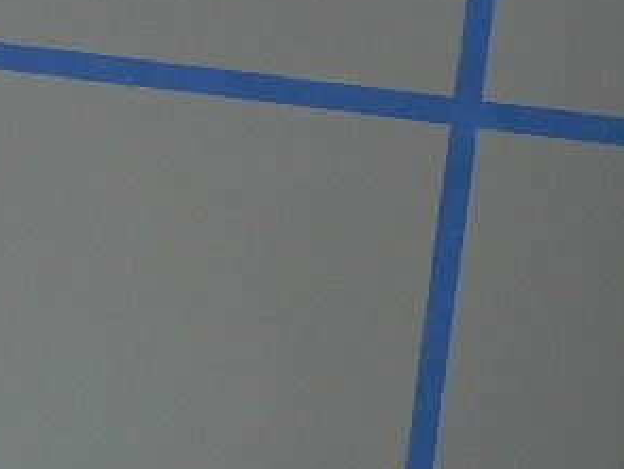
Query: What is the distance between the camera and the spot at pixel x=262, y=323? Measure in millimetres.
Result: 371
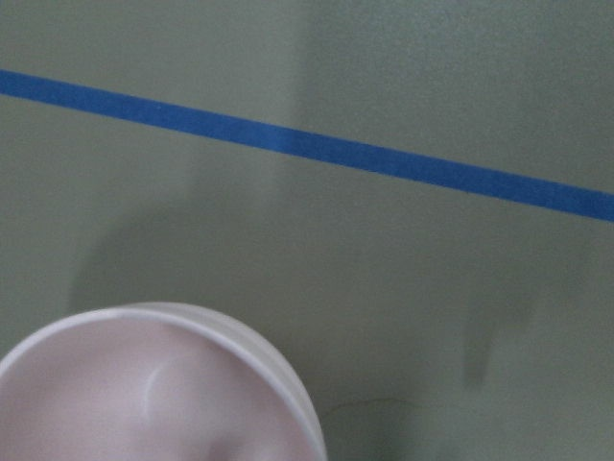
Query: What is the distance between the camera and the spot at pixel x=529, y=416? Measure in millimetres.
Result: 181
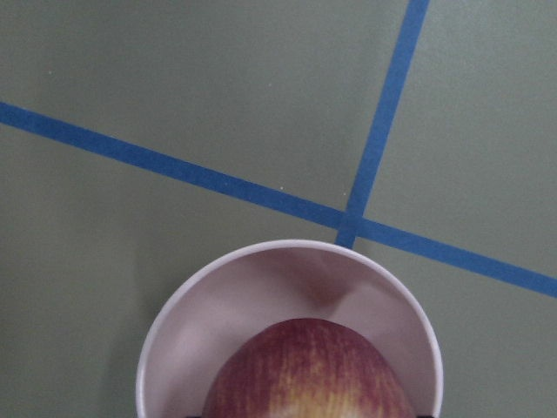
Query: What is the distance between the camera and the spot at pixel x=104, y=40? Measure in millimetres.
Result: 194
